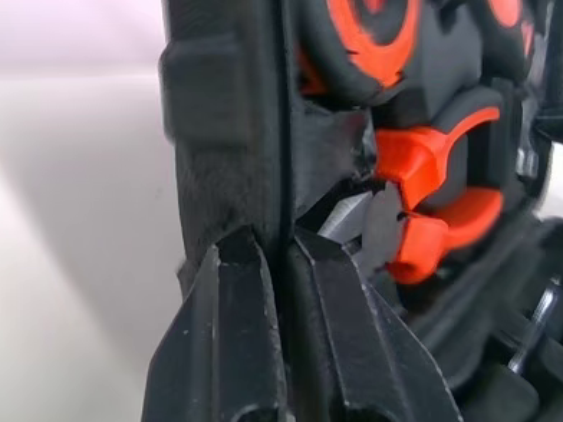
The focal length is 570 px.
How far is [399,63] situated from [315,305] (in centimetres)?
7.5

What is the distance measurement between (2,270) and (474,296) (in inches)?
5.37

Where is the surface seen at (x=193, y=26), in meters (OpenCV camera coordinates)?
(-0.015, -0.031, 0.096)

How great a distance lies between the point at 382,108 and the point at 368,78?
2.4 cm

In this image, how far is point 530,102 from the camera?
20.7cm

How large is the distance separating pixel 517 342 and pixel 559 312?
0.025 metres

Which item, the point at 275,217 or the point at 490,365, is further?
the point at 490,365

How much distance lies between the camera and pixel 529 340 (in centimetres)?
18.1

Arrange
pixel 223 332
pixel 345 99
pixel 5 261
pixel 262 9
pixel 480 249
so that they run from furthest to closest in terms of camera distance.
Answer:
pixel 480 249 > pixel 5 261 > pixel 345 99 > pixel 262 9 > pixel 223 332

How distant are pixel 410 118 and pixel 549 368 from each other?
3.57 inches

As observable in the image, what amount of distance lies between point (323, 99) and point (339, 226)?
0.025 m

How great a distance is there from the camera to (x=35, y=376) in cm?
13.0

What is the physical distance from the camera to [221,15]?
0.091 metres

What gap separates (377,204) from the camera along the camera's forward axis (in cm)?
12.7

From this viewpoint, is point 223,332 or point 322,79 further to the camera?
point 322,79

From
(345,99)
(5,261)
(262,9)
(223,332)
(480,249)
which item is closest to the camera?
(223,332)

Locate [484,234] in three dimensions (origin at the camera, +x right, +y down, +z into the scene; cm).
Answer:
(6.2, 0.7, 18.4)

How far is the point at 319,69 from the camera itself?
4.06 inches

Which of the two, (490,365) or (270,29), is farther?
(490,365)

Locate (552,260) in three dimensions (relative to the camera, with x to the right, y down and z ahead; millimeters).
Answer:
(93, 17, 207)

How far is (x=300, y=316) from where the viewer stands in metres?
0.075

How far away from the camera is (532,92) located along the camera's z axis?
0.207 meters

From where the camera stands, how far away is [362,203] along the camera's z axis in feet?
0.397
